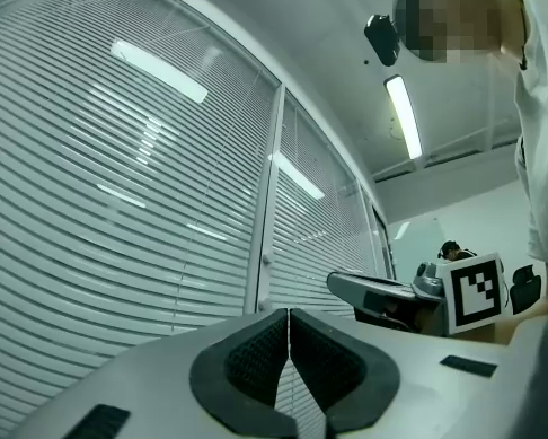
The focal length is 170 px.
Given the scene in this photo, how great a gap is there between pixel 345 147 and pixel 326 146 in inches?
26.97

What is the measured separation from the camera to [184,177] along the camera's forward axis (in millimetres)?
359

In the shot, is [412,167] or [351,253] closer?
[351,253]

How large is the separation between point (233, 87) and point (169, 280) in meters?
0.715

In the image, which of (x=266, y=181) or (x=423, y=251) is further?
(x=423, y=251)

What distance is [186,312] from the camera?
281 millimetres

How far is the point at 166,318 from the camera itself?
251 millimetres

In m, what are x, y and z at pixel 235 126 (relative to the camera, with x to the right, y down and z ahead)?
(-0.132, -0.309, 0.530)

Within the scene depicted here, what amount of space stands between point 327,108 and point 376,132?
1.092 meters

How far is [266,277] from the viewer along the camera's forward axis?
396 millimetres

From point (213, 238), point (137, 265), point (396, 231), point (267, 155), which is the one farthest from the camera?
point (396, 231)

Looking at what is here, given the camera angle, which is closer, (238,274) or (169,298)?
(169,298)

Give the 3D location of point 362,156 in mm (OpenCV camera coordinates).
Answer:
(1592, -1171, 2773)

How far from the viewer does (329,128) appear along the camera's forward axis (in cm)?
147.7

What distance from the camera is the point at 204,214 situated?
1.224ft

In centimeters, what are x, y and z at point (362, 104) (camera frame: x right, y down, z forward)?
(123.5, -167.4, 200.4)

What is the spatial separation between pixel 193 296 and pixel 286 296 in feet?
0.826

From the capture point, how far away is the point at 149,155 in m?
0.309

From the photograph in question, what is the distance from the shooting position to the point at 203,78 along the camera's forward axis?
18.85 inches

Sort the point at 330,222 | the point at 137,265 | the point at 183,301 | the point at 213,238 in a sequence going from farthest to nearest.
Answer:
the point at 330,222 > the point at 213,238 > the point at 183,301 > the point at 137,265

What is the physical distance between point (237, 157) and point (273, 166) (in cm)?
12.4

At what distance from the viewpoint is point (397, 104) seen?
3.972 ft

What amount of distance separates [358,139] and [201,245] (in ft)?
9.805
